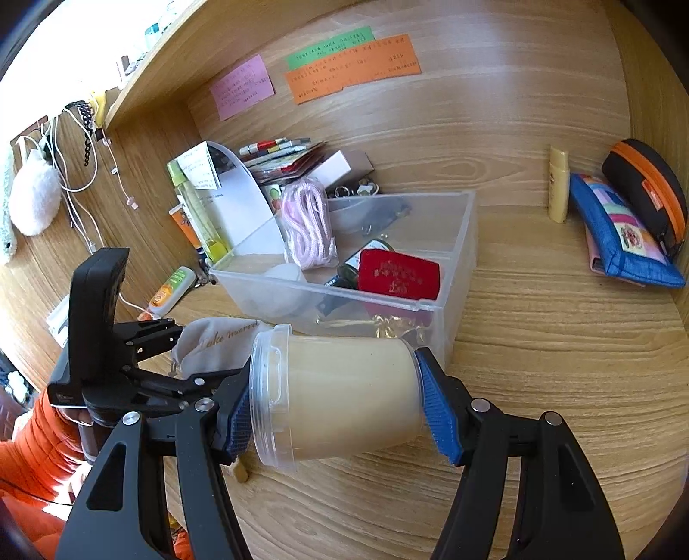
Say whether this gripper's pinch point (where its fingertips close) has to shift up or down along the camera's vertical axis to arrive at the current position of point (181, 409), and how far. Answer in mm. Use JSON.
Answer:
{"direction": "down", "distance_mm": 38}

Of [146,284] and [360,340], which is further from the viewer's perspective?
[146,284]

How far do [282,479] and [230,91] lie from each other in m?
0.576

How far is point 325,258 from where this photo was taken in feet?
1.025

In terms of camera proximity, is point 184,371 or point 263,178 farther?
point 263,178

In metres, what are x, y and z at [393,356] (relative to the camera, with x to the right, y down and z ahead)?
(0.021, 0.028, 0.103)

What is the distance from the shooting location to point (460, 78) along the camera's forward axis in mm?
241

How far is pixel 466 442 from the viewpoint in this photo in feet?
0.200

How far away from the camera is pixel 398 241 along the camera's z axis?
0.314 m

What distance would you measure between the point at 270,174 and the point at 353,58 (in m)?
0.214

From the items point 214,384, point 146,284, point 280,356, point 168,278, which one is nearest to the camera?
point 280,356

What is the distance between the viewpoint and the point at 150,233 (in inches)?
15.94

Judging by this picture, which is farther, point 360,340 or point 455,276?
point 455,276

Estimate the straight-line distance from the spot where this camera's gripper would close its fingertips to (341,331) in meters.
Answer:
0.093

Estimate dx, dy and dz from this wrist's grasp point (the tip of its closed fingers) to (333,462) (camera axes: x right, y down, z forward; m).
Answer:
(-0.005, 0.084, 0.025)

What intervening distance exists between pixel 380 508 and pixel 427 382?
4.04 inches

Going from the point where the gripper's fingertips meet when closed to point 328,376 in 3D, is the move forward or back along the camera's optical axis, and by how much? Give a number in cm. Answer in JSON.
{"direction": "back", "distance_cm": 3.8}

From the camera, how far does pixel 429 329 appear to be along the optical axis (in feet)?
0.495

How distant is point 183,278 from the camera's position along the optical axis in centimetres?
42.0

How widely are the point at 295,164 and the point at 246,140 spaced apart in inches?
7.93

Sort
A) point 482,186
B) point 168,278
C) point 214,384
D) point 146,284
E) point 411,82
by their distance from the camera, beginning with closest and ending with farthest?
point 214,384, point 411,82, point 482,186, point 146,284, point 168,278

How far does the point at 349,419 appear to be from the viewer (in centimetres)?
8.8

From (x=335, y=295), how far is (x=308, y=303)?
4.1cm

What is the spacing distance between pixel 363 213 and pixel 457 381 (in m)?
0.255

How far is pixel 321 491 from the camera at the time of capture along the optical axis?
0.139 m

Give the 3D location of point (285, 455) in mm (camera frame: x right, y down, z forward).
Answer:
(-20, 63, 83)

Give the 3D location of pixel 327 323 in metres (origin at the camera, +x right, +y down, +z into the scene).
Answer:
(-0.010, 0.031, 0.222)
